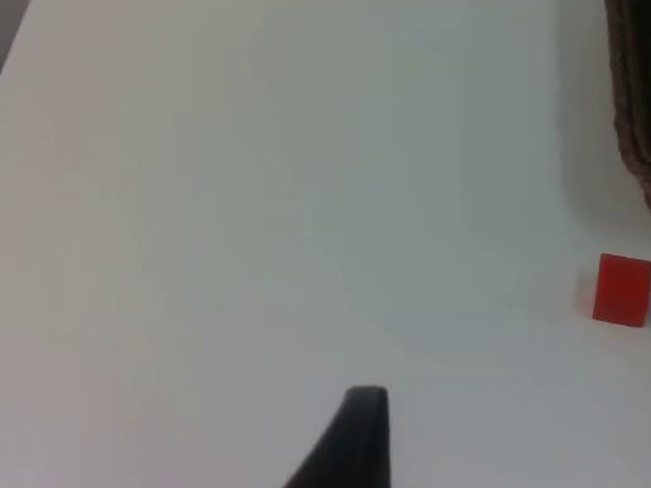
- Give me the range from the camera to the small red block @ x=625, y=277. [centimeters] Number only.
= 44.3
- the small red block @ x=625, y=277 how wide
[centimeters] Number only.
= 2.9
